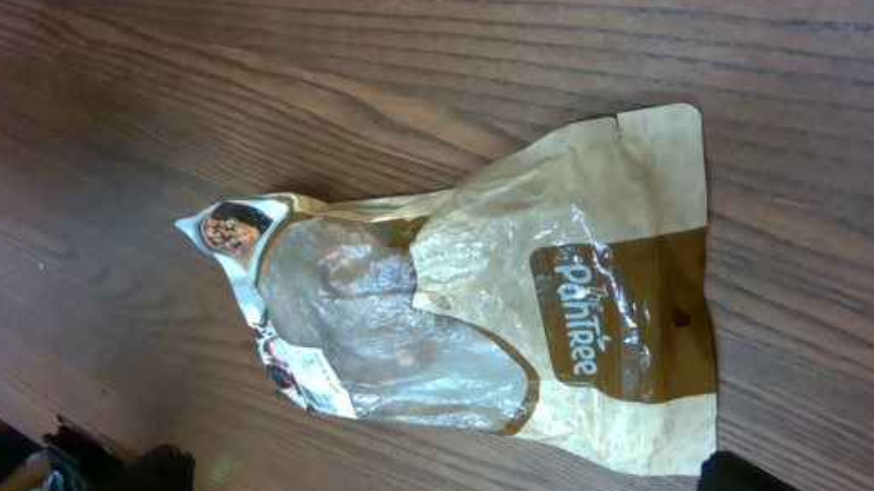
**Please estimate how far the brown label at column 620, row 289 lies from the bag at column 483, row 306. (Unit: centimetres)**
About 5.2 cm apart.

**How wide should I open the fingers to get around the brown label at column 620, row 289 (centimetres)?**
6.2 cm or so.

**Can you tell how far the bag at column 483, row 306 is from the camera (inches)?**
The depth is 8.4 in.

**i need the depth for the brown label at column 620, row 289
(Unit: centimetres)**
The brown label at column 620, row 289 sits about 19.9 cm away.

